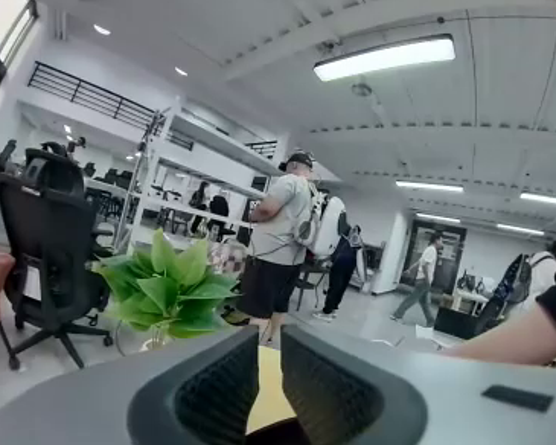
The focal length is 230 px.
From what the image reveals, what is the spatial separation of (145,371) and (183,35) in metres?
3.09

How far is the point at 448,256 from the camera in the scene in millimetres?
4843

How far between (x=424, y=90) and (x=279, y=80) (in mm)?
1690

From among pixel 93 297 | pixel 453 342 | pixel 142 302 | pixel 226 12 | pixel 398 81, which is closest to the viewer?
pixel 142 302

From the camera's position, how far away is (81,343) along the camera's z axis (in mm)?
1081

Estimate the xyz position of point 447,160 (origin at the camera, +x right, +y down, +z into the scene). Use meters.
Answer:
(2.796, -0.993, 3.277)

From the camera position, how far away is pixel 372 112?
9.149 ft

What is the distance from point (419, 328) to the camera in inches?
52.27

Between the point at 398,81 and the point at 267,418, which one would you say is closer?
the point at 267,418

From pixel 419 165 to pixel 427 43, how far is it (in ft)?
10.02

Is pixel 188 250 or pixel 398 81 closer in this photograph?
pixel 188 250

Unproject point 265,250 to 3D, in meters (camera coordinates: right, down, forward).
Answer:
(-0.074, 0.174, 1.408)

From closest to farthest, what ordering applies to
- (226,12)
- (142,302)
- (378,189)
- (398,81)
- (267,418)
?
1. (142,302)
2. (267,418)
3. (226,12)
4. (398,81)
5. (378,189)

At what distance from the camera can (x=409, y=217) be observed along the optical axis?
520.1cm

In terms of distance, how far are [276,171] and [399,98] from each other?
184.2 centimetres

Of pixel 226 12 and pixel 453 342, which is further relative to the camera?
pixel 226 12

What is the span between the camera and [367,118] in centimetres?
297.6

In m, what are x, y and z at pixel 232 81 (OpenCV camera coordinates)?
(-0.596, -1.888, 2.736)

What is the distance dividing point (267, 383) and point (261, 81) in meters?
3.14

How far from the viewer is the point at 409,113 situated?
2.55 m

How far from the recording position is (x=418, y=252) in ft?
16.91

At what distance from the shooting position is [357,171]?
4.94 meters

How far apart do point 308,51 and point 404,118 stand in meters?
1.57
